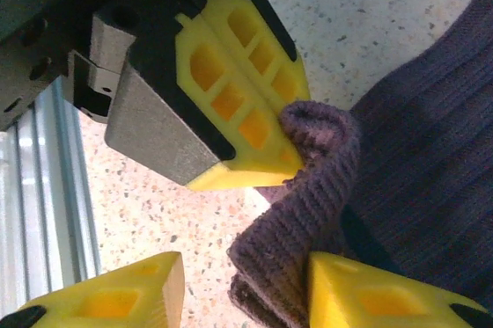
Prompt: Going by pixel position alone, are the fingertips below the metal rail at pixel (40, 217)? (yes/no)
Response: yes

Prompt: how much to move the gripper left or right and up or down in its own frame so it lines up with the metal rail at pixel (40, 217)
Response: left 153 mm, down 94 mm

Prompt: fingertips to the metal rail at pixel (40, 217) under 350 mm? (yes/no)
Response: yes

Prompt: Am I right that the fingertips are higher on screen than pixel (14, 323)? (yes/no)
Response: yes

